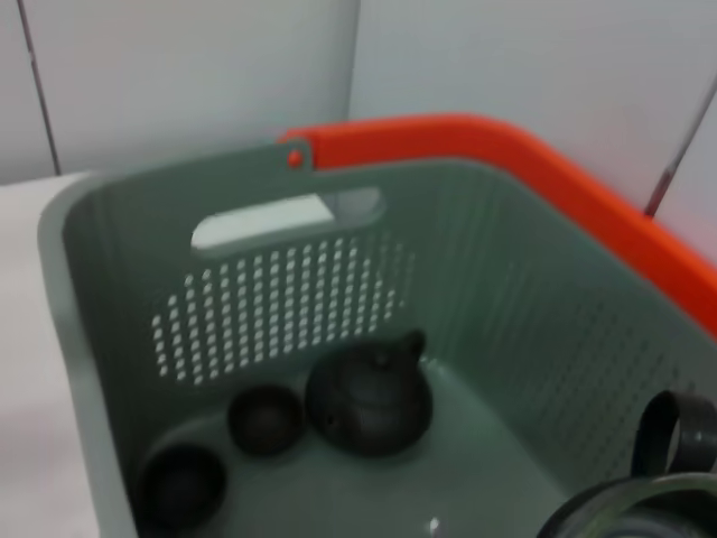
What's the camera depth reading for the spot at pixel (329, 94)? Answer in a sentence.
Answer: The spot at pixel (329, 94) has a depth from the camera of 70.9 cm.
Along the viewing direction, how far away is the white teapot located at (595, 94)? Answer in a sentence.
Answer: The camera can't see the white teapot from here.
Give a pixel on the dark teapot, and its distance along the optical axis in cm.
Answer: (370, 397), 40.0 cm
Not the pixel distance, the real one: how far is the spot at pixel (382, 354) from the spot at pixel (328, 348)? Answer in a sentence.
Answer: The actual distance between the spot at pixel (382, 354) and the spot at pixel (328, 348) is close to 5.0 cm.
